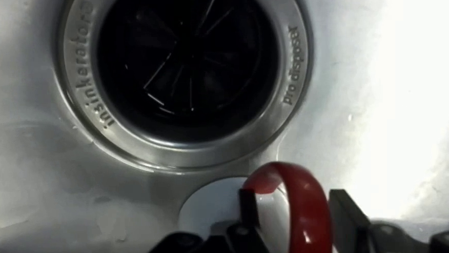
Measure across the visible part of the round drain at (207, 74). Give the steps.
Physical size ≈ 11.5 cm
Endpoints: (62, 74), (307, 74)
Size in the image = 307 − 62 = 245 px
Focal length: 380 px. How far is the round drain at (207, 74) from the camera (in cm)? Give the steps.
Depth = focal length × physical size / size in the image = 380 × 11.5 / 245 = 17.8 cm
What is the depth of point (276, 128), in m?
0.201
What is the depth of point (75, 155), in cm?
20.0
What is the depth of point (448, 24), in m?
0.173
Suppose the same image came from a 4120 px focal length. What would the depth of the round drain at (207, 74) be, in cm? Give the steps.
Depth = focal length × physical size / size in the image = 4120 × 11.5 / 245 = 193.4 cm
